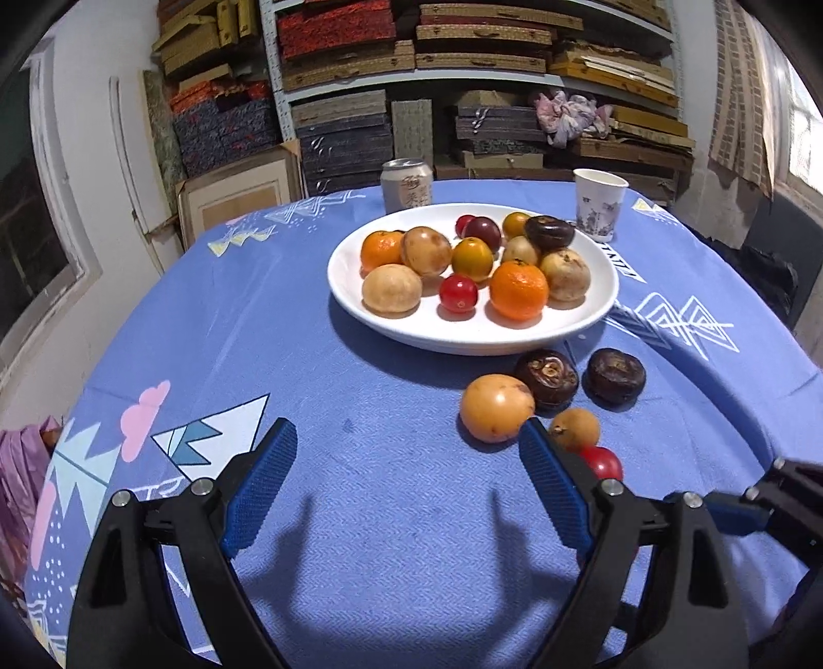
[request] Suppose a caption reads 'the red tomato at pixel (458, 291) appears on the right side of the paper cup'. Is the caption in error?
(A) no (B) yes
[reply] (B) yes
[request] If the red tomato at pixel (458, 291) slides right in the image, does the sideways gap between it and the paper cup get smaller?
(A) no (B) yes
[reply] (B) yes
